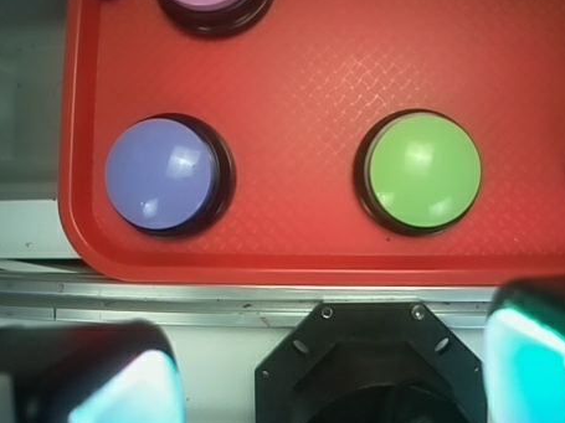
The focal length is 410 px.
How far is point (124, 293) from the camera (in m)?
0.28
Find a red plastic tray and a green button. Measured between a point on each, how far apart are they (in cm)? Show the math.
Red plastic tray: at (393, 17), depth ~ 29.1 cm
Green button: at (422, 160), depth ~ 25.3 cm
Offset across the image ~ 10.7 cm
Depth offset = 29.1 - 25.3 = 3.8 cm
Distance = sqrt(offset across the image**2 + depth offset**2) = sqrt(10.7**2 + 3.8**2) = 11.4 cm
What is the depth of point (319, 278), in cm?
27.3
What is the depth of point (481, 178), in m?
0.26
